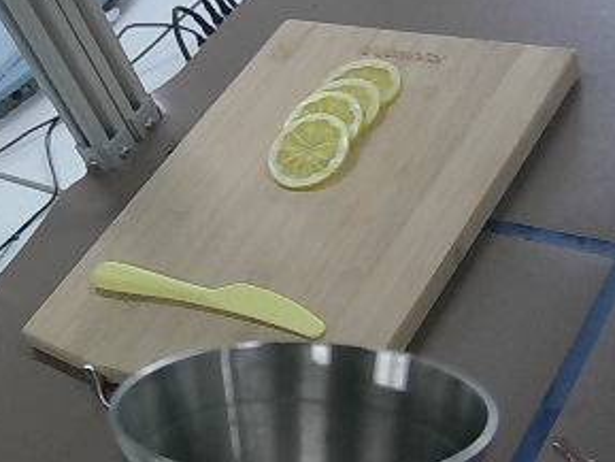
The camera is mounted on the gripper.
Between the surface at [584, 5] and the surface at [605, 401], the distance is 32.7 cm.
Measured from the camera, the surface at [396, 203] is 60.6 cm away.
Checking the surface at [605, 401] against the surface at [205, 109], the farther from the camera turns out to be the surface at [205, 109].
Along the camera's viewing axis, the surface at [67, 258] is 68.4 cm out.
The nearer to the camera, of the surface at [584, 5] and the surface at [71, 403], is the surface at [71, 403].
In camera coordinates, the surface at [101, 62] has a depth of 70.2 cm.
Measured in 3D, the distance from the surface at [67, 258] to the surface at [101, 62] is 14.3 cm.
A straight line from the surface at [396, 203] to the surface at [205, 109] would be 21.1 cm long.
